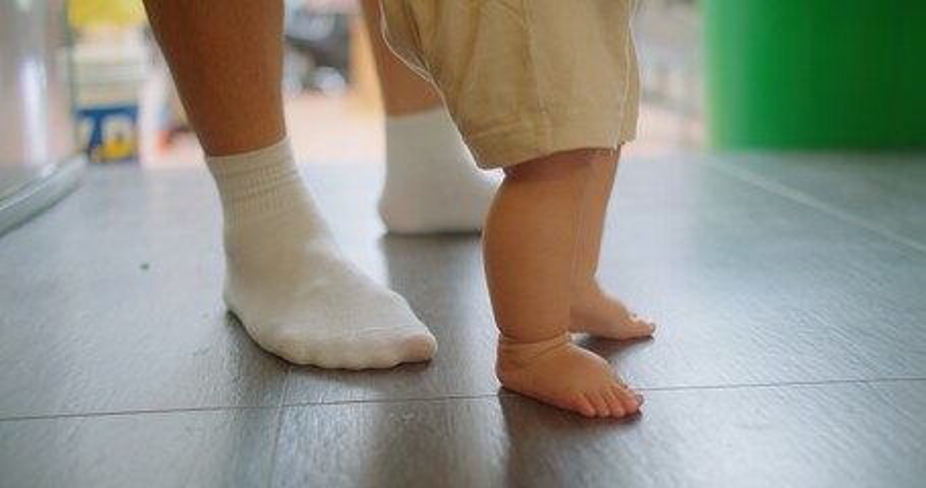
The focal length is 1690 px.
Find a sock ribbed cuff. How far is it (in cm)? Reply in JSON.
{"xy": [259, 184], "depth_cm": 136.1}
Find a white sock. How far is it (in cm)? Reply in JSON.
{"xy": [304, 273], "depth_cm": 133.0}
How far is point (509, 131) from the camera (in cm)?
109.2
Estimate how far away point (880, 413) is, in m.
1.109
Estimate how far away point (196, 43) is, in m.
1.301
